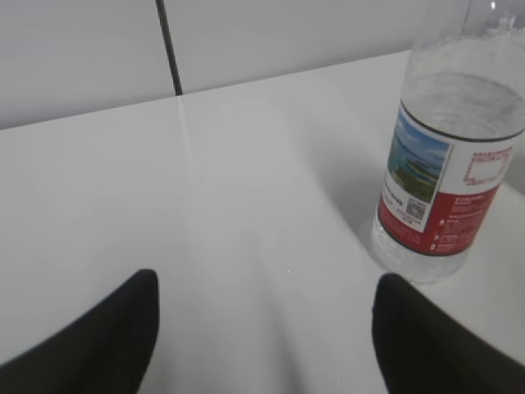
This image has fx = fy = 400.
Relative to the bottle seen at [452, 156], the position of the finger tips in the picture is lower.
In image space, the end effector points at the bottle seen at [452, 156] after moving up.
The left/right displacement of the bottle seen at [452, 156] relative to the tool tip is 89 mm to the right.
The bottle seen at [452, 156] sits 198 mm from the camera.
